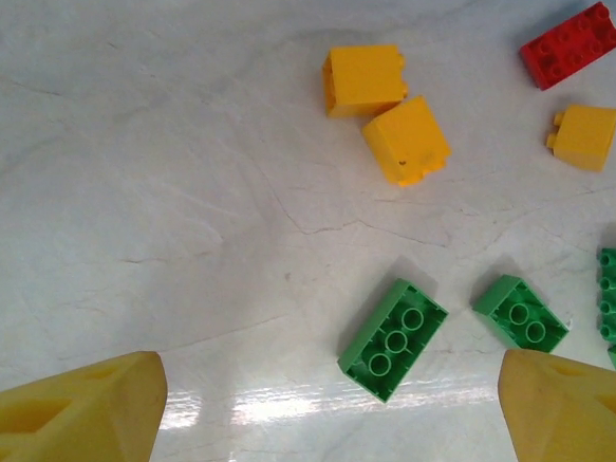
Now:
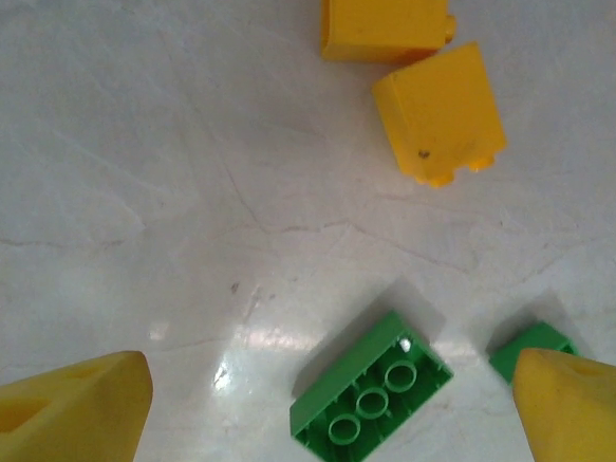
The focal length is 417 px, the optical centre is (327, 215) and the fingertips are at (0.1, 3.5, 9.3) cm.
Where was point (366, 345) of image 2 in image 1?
[384, 303]
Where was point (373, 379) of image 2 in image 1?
[393, 326]
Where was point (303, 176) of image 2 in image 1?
[325, 193]
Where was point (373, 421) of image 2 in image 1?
[399, 355]
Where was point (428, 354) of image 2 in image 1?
[429, 299]
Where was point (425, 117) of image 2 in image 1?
[399, 141]
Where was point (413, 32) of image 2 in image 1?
[384, 93]
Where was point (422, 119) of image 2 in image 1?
[397, 141]
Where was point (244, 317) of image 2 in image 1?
[296, 298]
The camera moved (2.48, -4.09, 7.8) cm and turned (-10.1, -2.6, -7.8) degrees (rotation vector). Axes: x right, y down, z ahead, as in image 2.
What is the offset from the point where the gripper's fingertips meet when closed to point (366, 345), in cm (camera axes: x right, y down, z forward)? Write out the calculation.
Match in image 1: (384, 303)
Lens distortion: small
Without the rotation = (384, 303) rotated by (10.1, 2.6, 7.8) degrees = (395, 237)
Disparity in y = 237 - 345 = -108 px
Pixels from centre = 237 - 215 = 22 px
Depth = (focal length × move down - pixels from centre × move ahead) / disparity = (417 × (-4.09) - 22 × 7.8) / (-108) = (-1705.53 - 171.6) / (-108) = -1877.13 / (-108) = 17.4 cm
Right of the camera = (x - centre x) × depth / focal length = (366 - 327) × 17.4 / 417 = 1.6 cm
Down from the camera = (y - centre y) × depth / focal length = (345 - 215) × 17.4 / 417 = 5.4 cm
From the fingertips = (right, down, depth) - fingertips = (1.6, 5.4, 17.4) - (0.1, 3.5, 9.3) = (1.5, 1.9, 8.1) cm
Would the fingertips close on that exact spot? no
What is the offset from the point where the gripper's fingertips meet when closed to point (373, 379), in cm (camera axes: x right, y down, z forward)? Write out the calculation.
Match in image 1: (393, 326)
Lens distortion: small
Without the rotation = (393, 326) rotated by (10.1, 2.6, 7.8) degrees = (400, 260)
Disparity in y = 260 - 379 = -119 px
Pixels from centre = 260 - 215 = 45 px
Depth = (focal length × move down - pixels from centre × move ahead) / disparity = (417 × (-4.09) - 45 × 7.8) / (-119) = (-1705.53 - 351) / (-119) = -2056.53 / (-119) = 17.3 cm
Right of the camera = (x - centre x) × depth / focal length = (373 - 327) × 17.3 / 417 = 1.9 cm
Down from the camera = (y - centre y) × depth / focal length = (379 - 215) × 17.3 / 417 = 6.8 cm
From the fingertips = (right, down, depth) - fingertips = (1.9, 6.8, 17.3) - (0.1, 3.5, 9.3) = (1.8, 3.3, 8.0) cm
Would the fingertips close on that exact spot? no
